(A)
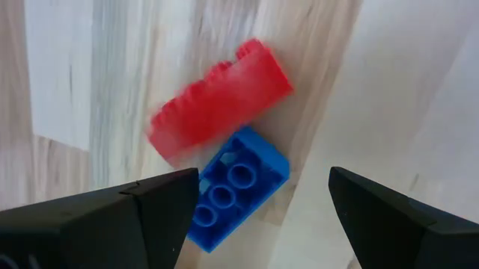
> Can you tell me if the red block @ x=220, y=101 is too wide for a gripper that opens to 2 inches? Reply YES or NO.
NO
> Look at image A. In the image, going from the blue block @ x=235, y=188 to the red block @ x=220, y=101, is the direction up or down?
up
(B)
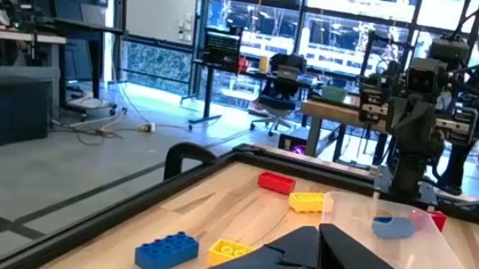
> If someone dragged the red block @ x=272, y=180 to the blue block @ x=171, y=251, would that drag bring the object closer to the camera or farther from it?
closer
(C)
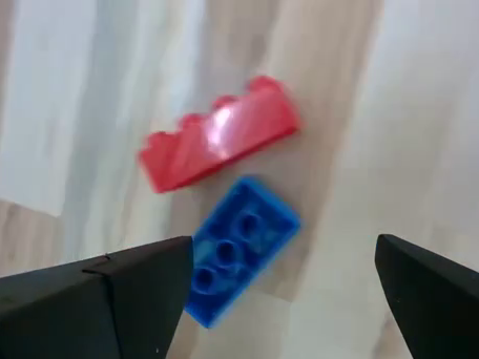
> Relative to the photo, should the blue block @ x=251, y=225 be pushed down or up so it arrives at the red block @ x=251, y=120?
up
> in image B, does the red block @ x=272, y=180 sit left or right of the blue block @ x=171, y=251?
right
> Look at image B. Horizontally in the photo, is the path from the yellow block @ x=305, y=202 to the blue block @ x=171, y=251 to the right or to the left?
left
